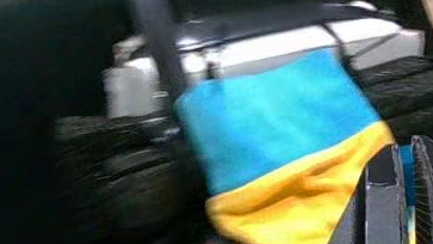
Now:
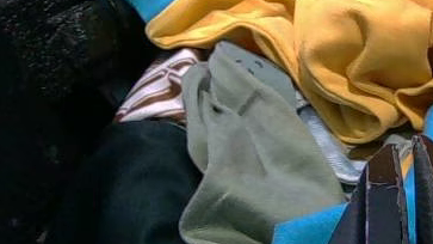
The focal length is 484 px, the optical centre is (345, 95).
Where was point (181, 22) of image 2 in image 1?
[254, 203]
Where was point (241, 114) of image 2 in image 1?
out of view
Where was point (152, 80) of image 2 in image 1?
out of view
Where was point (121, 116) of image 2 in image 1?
out of view
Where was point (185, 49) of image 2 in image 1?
out of view
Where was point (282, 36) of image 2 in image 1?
out of view
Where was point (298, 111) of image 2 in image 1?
out of view
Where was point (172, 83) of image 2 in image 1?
out of view
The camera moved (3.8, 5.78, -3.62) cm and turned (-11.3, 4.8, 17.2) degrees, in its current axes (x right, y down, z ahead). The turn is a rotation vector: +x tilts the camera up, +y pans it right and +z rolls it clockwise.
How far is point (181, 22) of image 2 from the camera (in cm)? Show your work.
In image 1: (254, 203)
Lens distortion: small
With the camera's turn undone = (254, 203) rotated by (11.3, -4.8, -17.2) degrees = (237, 136)
Shift in y = 136 - 22 = 114 px
Pixels from centre = 136 - 95 = 41 px
Depth = (focal length × move down - pixels from centre × move ahead) / shift = (484 × 5.78 - 41 × (-3.62)) / 114 = (2797.52 - (-148.42)) / 114 = 2945.94 / 114 = 25.8 cm
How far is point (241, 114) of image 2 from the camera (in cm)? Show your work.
In image 1: out of view, so can't triangulate
Depth by eye ≈ 20.5 cm
